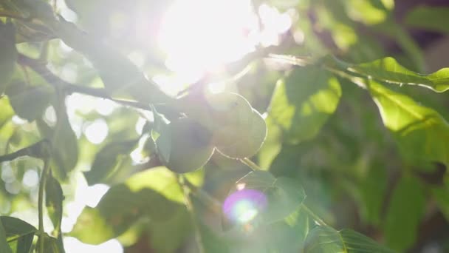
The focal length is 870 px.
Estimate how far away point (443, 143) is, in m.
0.72
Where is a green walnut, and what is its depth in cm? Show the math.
Position in the image: (185, 146)
Edges: (159, 151), (210, 140)
Size in pixels = sqrt((210 - 159)^2 + (151 - 140)^2) = 52 px
Real size: about 3.7 cm
Distance = focal length * real size / size in pixels = 870 * 3.7 / 52 = 61.9 cm
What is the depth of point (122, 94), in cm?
58.0
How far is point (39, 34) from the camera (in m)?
0.60
